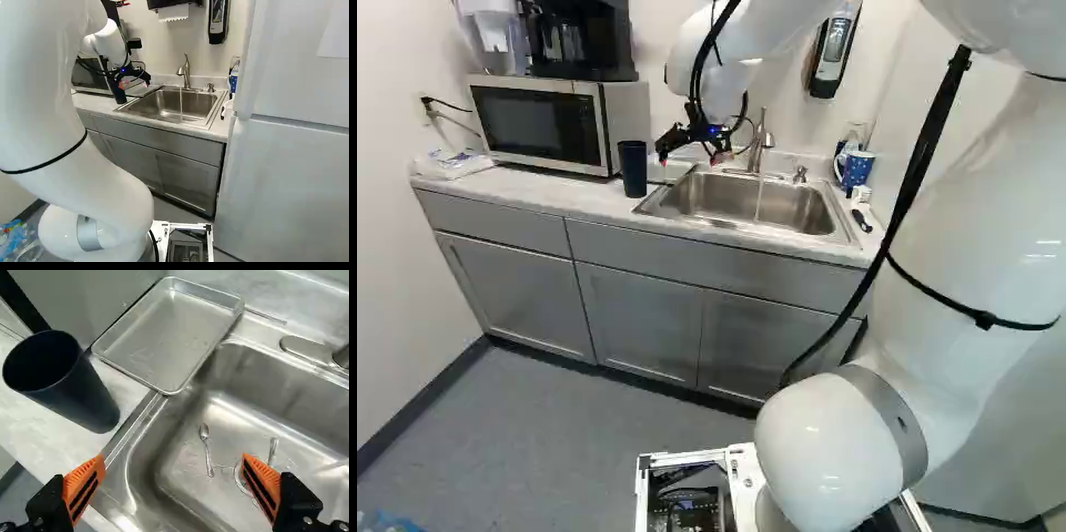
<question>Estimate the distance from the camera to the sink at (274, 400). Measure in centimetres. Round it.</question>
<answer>45 cm</answer>
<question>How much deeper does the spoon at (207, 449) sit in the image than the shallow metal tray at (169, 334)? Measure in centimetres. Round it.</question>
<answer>8 cm</answer>
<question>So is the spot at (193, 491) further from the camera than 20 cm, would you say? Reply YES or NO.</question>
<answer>YES</answer>
